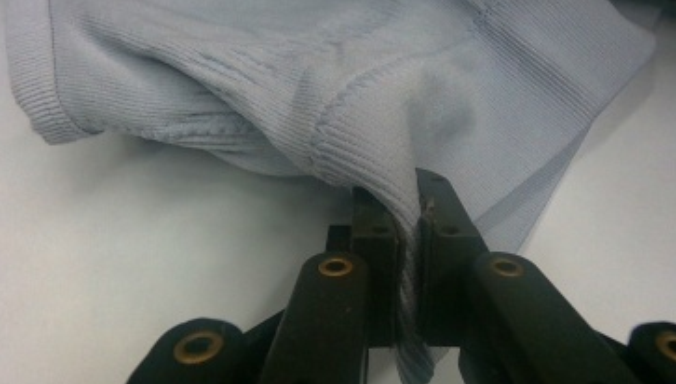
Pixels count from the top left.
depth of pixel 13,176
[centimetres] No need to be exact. 16 cm
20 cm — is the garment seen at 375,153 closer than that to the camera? yes
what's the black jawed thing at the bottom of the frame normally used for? gripping and holding objects
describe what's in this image A black gripper is pinching a fold of light blue-grey fabric over a plain white surface.
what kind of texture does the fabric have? It has a fine ribbed texture.
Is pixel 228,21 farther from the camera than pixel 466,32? no
